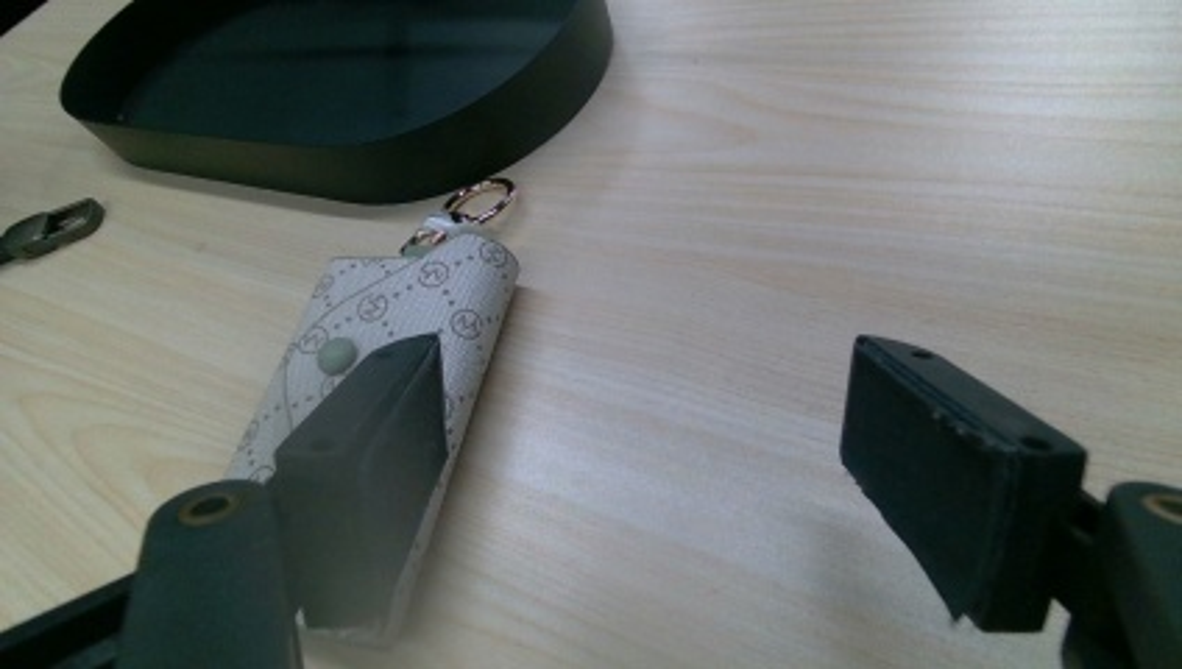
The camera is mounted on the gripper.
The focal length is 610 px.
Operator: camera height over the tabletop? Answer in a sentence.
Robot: The camera is at 14.4 centimeters.
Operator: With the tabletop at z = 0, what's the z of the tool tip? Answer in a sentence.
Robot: The tips are 4.6 centimeters up.
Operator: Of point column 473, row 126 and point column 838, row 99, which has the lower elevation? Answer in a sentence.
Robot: It's point column 838, row 99.
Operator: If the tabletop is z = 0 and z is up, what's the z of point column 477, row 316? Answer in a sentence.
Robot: Its height is 1.9 centimeters.
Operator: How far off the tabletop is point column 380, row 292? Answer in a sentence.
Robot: It's 2.7 centimeters up.
